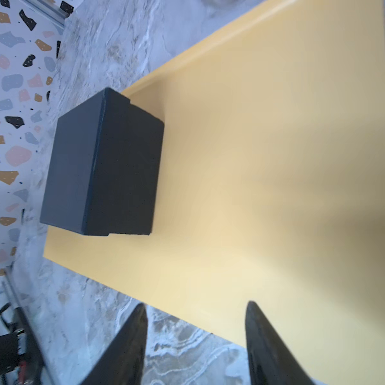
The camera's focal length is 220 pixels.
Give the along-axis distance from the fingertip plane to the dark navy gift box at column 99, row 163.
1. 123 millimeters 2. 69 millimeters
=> 1
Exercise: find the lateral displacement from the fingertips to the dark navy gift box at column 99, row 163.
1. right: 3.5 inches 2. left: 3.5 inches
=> 2
